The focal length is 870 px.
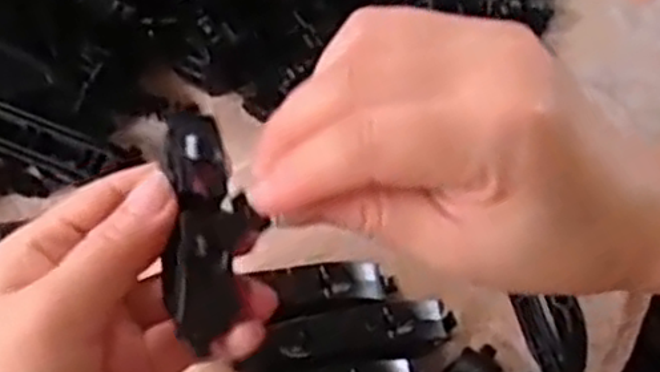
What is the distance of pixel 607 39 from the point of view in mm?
391

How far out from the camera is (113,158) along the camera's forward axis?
344 millimetres

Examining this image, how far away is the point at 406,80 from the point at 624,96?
0.182 metres

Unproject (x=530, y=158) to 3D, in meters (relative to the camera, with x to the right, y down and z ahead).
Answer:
(0.051, -0.007, 0.220)

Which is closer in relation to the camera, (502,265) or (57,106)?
(502,265)

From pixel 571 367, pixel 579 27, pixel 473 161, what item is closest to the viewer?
pixel 473 161

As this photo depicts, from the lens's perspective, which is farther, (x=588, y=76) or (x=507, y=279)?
(x=588, y=76)

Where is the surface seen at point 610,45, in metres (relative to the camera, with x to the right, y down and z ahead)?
(0.125, -0.062, 0.389)

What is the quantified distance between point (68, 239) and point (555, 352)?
0.567ft

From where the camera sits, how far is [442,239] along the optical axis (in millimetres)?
244

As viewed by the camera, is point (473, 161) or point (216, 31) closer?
point (473, 161)

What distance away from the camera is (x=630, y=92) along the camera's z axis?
376 millimetres

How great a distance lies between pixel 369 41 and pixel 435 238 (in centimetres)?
5.8

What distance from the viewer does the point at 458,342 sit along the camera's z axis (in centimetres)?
32.6

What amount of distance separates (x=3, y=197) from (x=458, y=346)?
192 millimetres

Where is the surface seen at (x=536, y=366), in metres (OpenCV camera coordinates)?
(0.078, 0.068, 0.325)

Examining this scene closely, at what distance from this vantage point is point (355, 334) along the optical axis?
0.315 meters

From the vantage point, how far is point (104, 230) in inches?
10.02

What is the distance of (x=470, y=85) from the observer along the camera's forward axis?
22.3cm

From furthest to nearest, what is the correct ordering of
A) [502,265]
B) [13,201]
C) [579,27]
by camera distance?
[579,27], [13,201], [502,265]

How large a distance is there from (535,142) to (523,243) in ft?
0.106

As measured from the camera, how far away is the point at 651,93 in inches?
14.79

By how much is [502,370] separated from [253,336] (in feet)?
0.359
